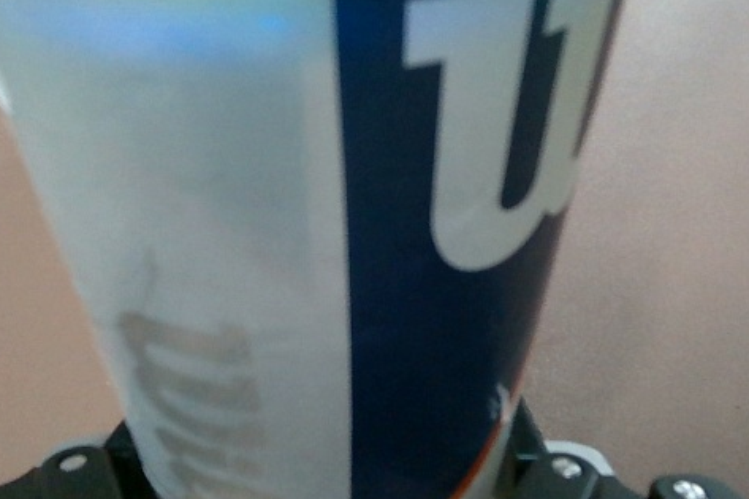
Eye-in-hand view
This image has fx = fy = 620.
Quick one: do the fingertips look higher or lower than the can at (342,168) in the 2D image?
Lower.
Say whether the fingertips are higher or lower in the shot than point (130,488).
Higher.
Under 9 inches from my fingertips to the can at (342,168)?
Yes.
